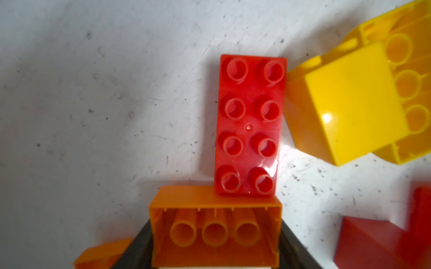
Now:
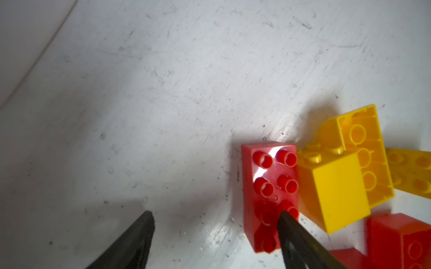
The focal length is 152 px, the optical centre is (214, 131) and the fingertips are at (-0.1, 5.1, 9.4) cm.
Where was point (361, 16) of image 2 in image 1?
out of view
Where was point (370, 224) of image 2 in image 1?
[419, 196]
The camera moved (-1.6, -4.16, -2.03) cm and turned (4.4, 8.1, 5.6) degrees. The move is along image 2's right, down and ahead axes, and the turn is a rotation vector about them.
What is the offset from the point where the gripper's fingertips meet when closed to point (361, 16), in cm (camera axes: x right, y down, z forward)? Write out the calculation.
Match in image 1: out of view, so can't triangulate
Depth ≈ 12.6 cm
Right of the camera ≈ 12.3 cm
Down from the camera ≈ -9.0 cm
Offset = (right, down, depth) − fingertips = (12.3, -9.0, 12.6) − (-0.1, 5.1, 9.4) = (12.4, -14.1, 3.2) cm
Between the fingers? no
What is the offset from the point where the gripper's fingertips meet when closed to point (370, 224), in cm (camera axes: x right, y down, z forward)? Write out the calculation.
Match in image 1: (419, 196)
Lens distortion: small
With the camera's turn undone = (419, 196) rotated by (-4.4, -8.1, -5.6) degrees = (377, 182)
Shift in y = 182 − 224 = -42 px
Pixels from centre = 182 − 131 = 51 px
Depth = (focal length × move down − pixels from centre × move ahead) ÷ shift = (152 × (-4.16) − 51 × (-2.03)) ÷ (-42) = (-632.32 − (-103.53)) ÷ (-42) = -528.79 ÷ (-42) = 12.6 cm
Right of the camera ≈ 13.0 cm
Down from the camera ≈ 7.3 cm
Offset = (right, down, depth) − fingertips = (13.0, 7.3, 12.6) − (-0.1, 5.1, 9.4) = (13.1, 2.2, 3.2) cm
Between the fingers? no
